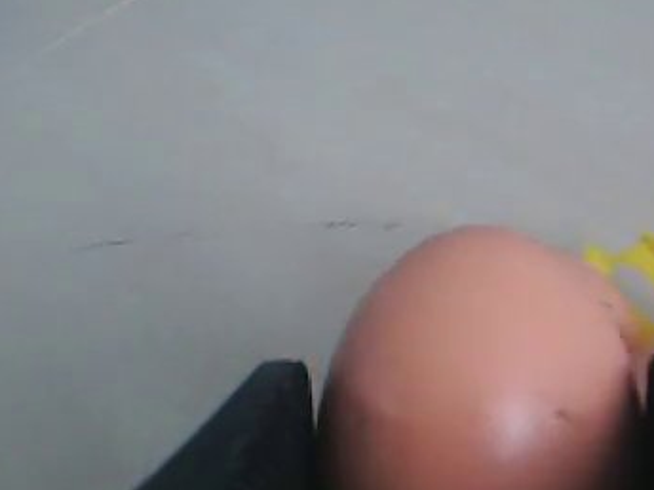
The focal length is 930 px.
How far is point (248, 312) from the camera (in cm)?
36.6
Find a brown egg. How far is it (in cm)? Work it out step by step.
Location: (478, 409)
Edge pixels: (320, 442), (635, 442)
Size in the image = 635 - 320 = 315 px
Physical size ~ 3.8 cm
Depth = focal length * physical size / size in the image = 930 * 3.8 / 315 = 11.2 cm
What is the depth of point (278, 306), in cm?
36.3
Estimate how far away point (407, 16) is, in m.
0.52
